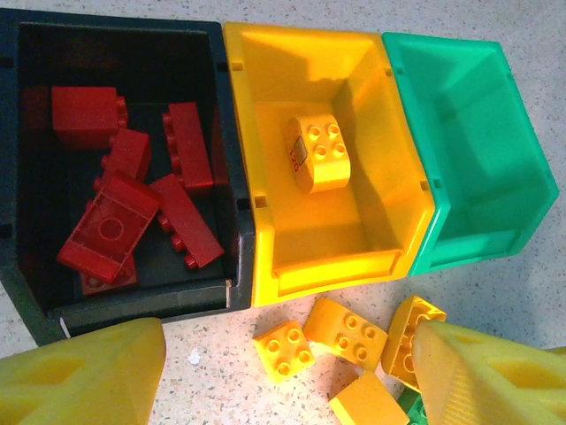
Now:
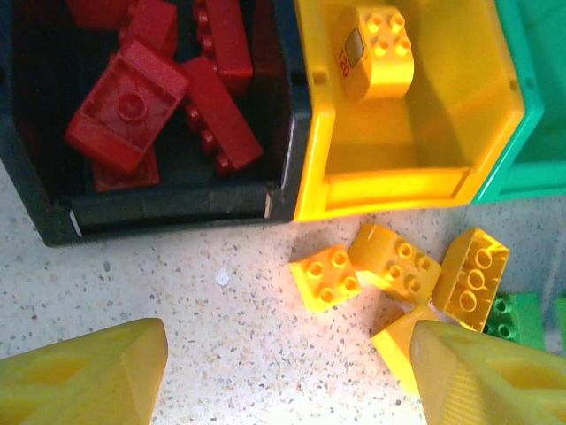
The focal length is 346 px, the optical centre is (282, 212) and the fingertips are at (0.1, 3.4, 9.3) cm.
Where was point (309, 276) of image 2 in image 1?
[268, 352]
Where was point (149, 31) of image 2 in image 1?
[125, 161]
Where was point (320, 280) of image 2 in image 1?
[278, 355]
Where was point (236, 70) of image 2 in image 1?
[199, 182]
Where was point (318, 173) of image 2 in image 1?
[267, 271]
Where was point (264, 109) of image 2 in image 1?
[223, 215]
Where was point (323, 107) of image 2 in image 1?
[263, 225]
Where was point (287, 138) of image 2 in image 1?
[237, 250]
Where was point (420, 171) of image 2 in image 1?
[358, 255]
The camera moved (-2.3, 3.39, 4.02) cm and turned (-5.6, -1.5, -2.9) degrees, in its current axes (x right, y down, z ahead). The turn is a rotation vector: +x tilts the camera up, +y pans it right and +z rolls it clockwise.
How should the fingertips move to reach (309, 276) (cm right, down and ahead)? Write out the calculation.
In image 1: (268, 352)
Lens distortion: small
Corrected for the turn = (268, 352) rotated by (5.6, 1.5, 2.9) degrees = (271, 313)
Shift in x = 271 - 309 = -38 px
Pixels from centre = 271 - 282 = -11 px
Depth = (focal length × move right - pixels from centre × move ahead) / shift = (346 × (-2.3) - (-11) × 4.02) / (-38) = (-795.8 - (-44.22)) / (-38) = -751.58 / (-38) = 19.8 cm
Right of the camera = (x - centre x) × depth / focal length = (309 - 282) × 19.8 / 346 = 1.5 cm
Down from the camera = (y - centre y) × depth / focal length = (276 - 212) × 19.8 / 346 = 3.7 cm
From the fingertips = (right, down, depth) - fingertips = (1.5, 3.7, 19.8) - (0.1, 3.4, 9.3) = (1.4, 0.3, 10.5) cm
Between the fingers? no
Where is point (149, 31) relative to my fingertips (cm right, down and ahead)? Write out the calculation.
In image 1: (125, 161)
Lens distortion: small
Corrected for the turn = (125, 161) rotated by (5.6, 1.5, 2.9) degrees = (136, 119)
Shift in y = 119 - 31 = 88 px
Pixels from centre = 119 - 212 = -93 px
Depth = (focal length × move down - pixels from centre × move ahead) / shift = (346 × 3.39 - (-93) × 4.02) / 88 = (1172.94 - (-373.86)) / 88 = 1546.8 / 88 = 17.6 cm
Right of the camera ≈ -6.9 cm
Down from the camera ≈ -9.4 cm
From the fingertips = (right, down, depth) - fingertips = (-6.9, -9.4, 17.6) - (0.1, 3.4, 9.3) = (-7.0, -12.8, 8.3) cm
Between the fingers? no
